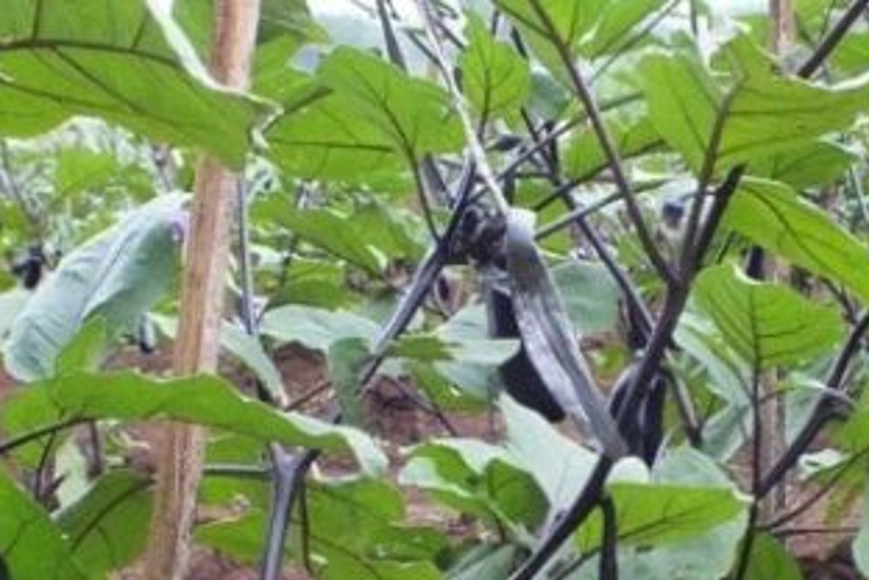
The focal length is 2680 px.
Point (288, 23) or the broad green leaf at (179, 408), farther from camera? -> My answer is point (288, 23).
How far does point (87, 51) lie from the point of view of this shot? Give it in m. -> Its depth is about 1.155m.
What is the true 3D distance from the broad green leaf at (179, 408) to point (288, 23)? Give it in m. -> Close to 0.509m.
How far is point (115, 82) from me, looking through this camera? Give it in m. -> I'd estimate 1.163m.
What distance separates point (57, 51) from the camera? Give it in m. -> It's roughly 1.165m from the lens.
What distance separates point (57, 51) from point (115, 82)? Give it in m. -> Just about 0.029m.
